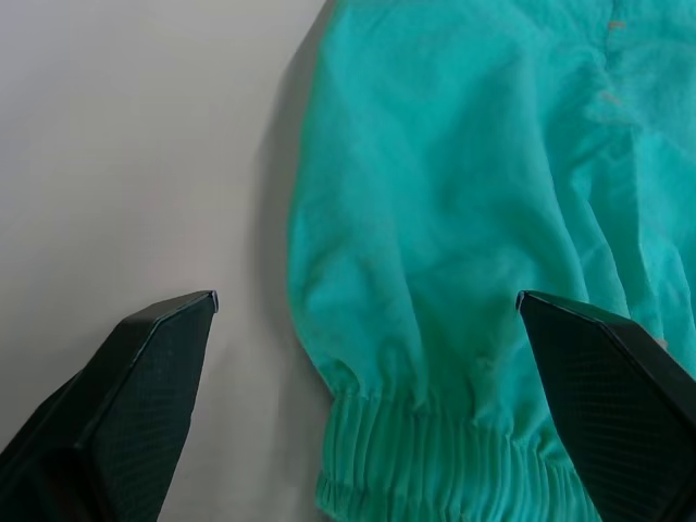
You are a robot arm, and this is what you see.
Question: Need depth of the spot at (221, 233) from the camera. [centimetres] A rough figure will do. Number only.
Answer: 12

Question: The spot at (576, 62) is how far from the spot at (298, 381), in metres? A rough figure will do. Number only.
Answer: 0.17

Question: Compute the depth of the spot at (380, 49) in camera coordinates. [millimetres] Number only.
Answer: 145

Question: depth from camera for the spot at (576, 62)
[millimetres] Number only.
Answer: 175

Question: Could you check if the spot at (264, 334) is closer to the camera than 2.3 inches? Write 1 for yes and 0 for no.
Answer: 0

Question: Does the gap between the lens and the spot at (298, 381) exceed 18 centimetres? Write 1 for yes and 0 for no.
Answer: 0

